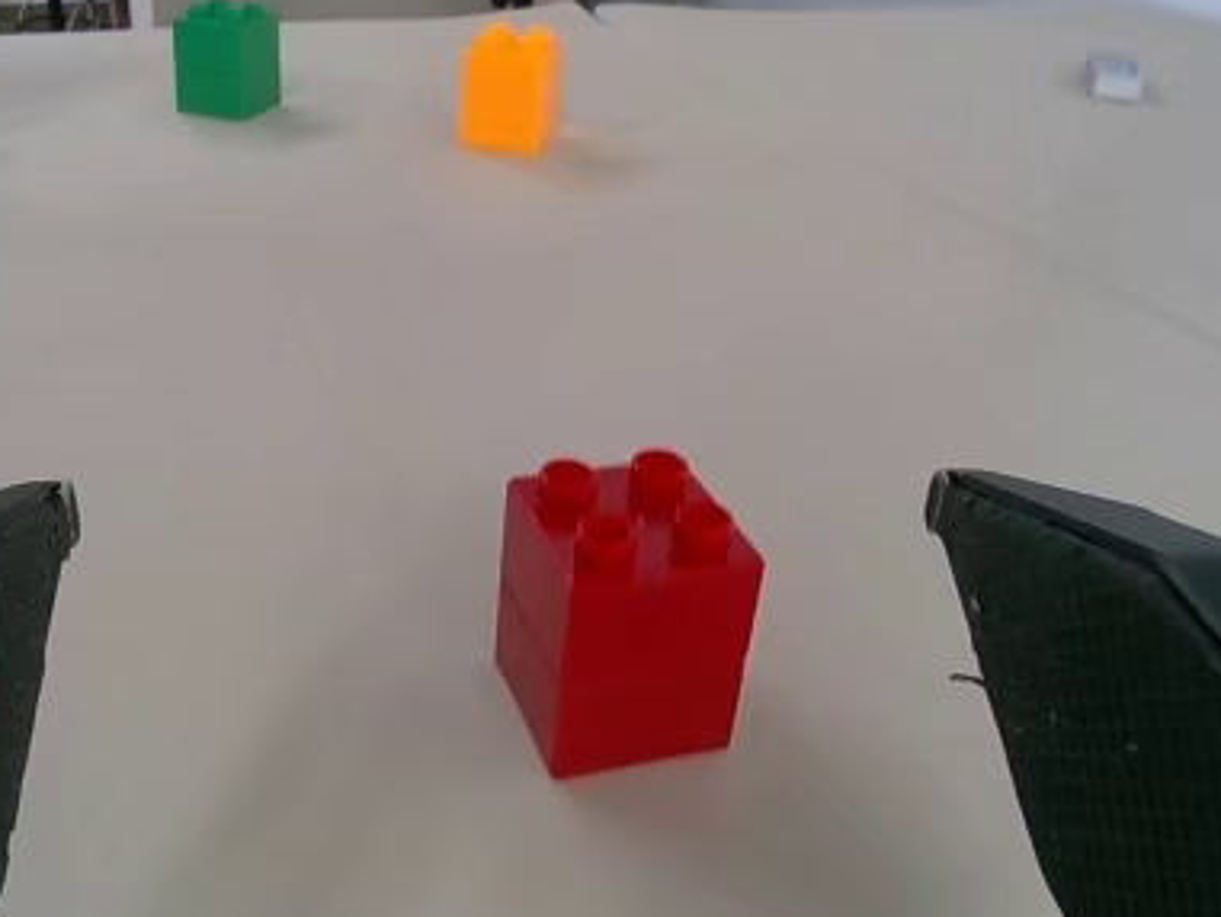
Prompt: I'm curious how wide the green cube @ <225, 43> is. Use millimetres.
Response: About 40 mm across.

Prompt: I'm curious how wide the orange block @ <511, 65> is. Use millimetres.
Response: About 37 mm across.

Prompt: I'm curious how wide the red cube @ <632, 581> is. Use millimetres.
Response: About 41 mm across.

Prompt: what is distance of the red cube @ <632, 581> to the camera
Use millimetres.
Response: Roughly 182 mm.

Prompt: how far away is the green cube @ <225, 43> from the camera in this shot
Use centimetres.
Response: 50 cm or so.

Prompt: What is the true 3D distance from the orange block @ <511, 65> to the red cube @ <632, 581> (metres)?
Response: Around 0.33 m.

